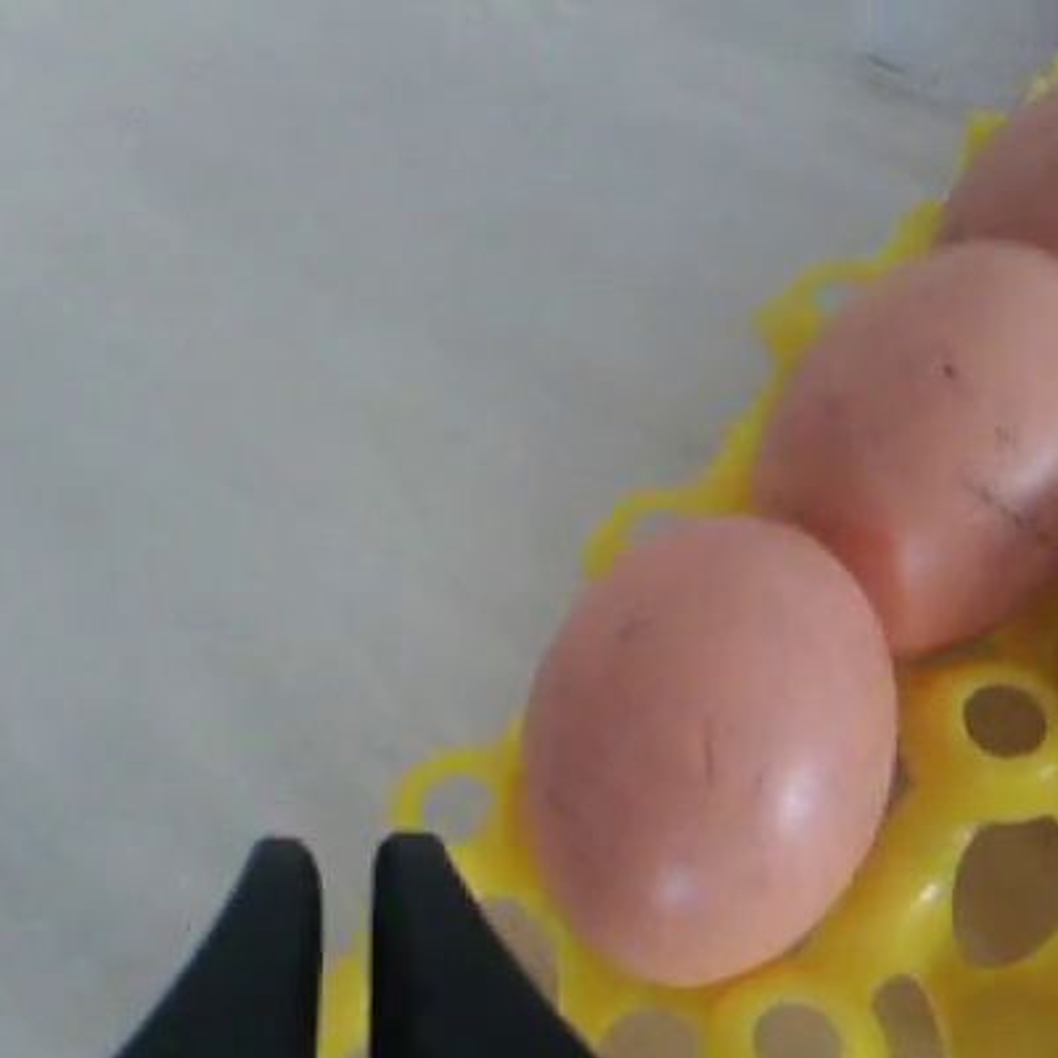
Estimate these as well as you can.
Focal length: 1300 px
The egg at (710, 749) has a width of four centimetres.
